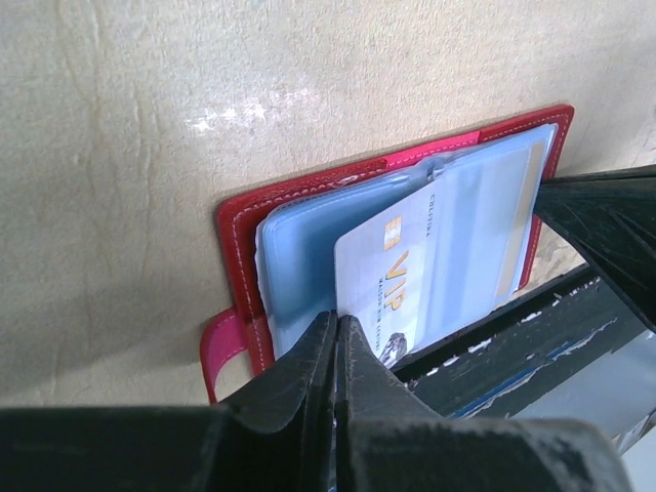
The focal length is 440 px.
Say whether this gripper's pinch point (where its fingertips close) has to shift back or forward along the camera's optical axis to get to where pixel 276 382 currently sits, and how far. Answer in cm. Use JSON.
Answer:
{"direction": "back", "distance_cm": 6.1}

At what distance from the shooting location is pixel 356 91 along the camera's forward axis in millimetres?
133

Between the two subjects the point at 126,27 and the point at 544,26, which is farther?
the point at 544,26

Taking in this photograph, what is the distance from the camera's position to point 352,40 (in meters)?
0.124

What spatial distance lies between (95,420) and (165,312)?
0.111 m

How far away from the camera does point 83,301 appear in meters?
0.126

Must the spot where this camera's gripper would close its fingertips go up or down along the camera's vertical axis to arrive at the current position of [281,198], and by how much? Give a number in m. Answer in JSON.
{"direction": "up", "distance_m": 0.040}

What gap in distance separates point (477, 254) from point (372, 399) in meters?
0.135

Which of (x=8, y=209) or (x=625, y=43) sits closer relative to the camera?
(x=8, y=209)

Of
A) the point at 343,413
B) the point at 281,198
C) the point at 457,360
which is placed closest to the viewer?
the point at 343,413

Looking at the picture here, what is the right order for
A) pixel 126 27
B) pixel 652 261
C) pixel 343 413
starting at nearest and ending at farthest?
pixel 343 413, pixel 126 27, pixel 652 261

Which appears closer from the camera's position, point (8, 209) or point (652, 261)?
point (8, 209)

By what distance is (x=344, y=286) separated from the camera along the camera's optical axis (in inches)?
5.78

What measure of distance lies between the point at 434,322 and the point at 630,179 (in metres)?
0.103

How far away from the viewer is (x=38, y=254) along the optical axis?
0.374 ft

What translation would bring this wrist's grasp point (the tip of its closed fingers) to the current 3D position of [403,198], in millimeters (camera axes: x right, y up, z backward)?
(23, 43, -8)

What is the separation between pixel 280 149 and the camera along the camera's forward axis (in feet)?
0.430

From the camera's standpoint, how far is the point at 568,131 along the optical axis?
0.192m

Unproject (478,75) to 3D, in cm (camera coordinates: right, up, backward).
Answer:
(5.4, 6.1, -15.3)

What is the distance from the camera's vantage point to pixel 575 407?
42.3 cm

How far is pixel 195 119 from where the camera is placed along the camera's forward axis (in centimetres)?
11.5

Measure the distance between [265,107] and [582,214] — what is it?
0.473ft

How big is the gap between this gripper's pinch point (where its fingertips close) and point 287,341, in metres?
0.023

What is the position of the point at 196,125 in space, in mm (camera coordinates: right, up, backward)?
(-34, 31, -116)

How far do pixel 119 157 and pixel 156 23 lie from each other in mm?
32

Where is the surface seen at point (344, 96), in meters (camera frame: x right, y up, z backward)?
(0.005, 0.045, -0.132)
